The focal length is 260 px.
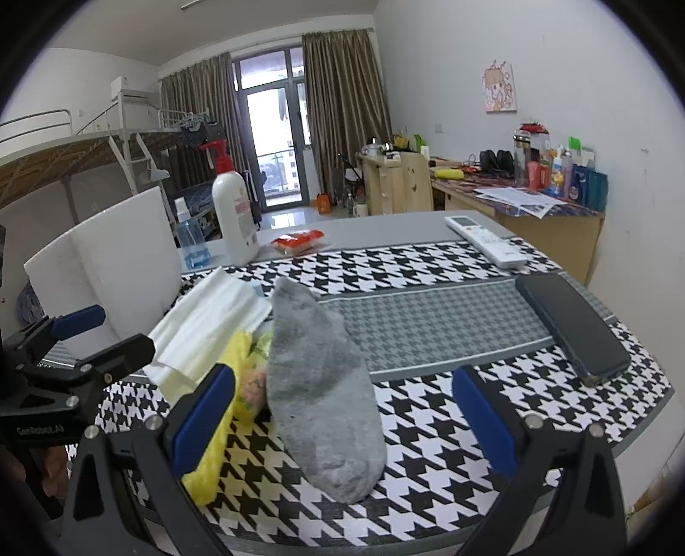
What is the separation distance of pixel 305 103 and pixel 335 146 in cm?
84.6

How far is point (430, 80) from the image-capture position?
1.595 meters

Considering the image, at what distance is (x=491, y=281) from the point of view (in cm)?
27.8

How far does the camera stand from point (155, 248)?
266mm

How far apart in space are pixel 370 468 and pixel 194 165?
4.264m

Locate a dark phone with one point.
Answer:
(574,325)

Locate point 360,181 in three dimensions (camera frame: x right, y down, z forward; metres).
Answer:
(0.204, -1.303, 2.888)

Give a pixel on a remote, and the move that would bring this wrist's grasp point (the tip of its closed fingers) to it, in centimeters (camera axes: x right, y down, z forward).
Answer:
(484,244), offset (19.8, -10.4, 19.8)

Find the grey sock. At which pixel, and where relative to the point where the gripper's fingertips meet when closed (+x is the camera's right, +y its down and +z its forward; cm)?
[319, 385], offset (-1.7, 2.7, 4.0)

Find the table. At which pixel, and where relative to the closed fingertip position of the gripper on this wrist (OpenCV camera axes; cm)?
[428, 317], offset (8.1, -1.2, 11.2)

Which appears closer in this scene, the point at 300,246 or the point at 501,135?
the point at 300,246

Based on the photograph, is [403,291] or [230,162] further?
[230,162]

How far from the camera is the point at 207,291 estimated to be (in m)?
0.221

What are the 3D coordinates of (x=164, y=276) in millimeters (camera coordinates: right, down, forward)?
(-234, -21, 286)

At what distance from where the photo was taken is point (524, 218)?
0.526 metres

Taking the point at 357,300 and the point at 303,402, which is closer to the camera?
the point at 303,402

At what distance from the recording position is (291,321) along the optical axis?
0.572 ft

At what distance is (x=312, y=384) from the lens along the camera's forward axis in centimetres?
16.6

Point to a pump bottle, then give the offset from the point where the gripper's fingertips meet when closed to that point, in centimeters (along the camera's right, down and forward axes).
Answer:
(233, 218), offset (-16.0, -14.4, 22.2)

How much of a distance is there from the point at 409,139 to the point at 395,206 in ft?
4.677

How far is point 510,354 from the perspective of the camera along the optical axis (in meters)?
0.184

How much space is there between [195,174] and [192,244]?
382.4 cm
